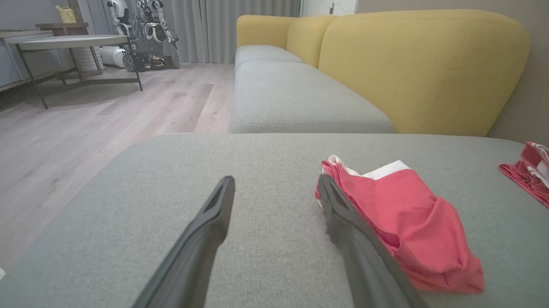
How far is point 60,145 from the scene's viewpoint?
111.7 centimetres

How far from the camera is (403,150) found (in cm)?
43.7

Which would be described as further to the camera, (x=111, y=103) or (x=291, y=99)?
(x=111, y=103)

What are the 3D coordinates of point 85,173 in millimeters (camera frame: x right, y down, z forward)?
(-853, 89, 928)

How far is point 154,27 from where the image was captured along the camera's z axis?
9.146 ft

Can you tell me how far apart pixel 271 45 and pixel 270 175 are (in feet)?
9.00

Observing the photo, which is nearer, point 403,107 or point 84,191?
point 84,191

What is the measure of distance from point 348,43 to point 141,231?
127.0cm

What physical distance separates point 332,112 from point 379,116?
0.580 feet

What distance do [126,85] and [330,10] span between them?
218.7cm

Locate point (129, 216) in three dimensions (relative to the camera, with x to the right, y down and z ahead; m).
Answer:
(-0.192, 0.083, 0.273)

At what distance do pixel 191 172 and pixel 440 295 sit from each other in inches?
14.28

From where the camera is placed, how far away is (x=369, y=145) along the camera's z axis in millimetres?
456

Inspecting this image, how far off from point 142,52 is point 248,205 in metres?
3.26

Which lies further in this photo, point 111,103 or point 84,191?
point 111,103

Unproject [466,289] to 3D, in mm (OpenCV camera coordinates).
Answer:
(197, 139, 200)

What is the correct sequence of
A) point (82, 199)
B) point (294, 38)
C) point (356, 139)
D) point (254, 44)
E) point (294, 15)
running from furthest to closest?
point (294, 15) > point (254, 44) > point (294, 38) > point (356, 139) > point (82, 199)

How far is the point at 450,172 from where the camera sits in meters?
0.37

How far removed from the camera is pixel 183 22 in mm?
3189

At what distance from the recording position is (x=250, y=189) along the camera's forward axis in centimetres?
31.7

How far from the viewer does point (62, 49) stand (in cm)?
202.8

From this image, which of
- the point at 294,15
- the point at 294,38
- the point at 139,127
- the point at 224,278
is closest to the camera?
the point at 224,278

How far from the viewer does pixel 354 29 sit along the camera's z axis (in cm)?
109.7
